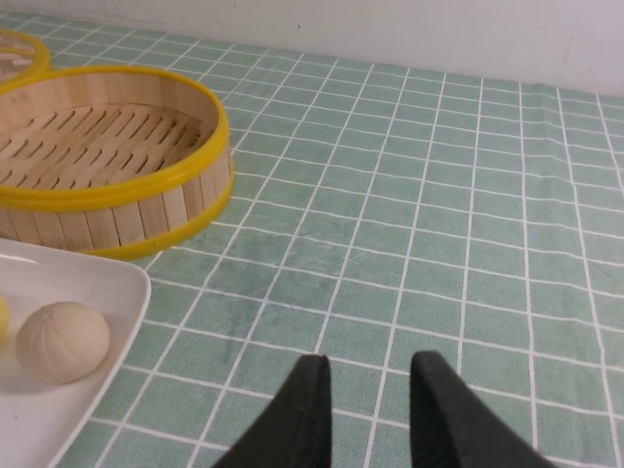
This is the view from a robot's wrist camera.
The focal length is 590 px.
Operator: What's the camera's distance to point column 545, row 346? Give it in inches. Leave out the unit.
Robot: 16.1
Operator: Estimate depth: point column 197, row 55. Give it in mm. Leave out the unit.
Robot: 793
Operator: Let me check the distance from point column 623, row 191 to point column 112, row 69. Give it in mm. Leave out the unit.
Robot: 515
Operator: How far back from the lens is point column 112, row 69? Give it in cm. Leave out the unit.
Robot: 59.8
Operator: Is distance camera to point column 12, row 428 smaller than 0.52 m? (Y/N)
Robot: Y
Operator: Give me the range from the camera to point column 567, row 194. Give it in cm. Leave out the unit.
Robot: 55.8
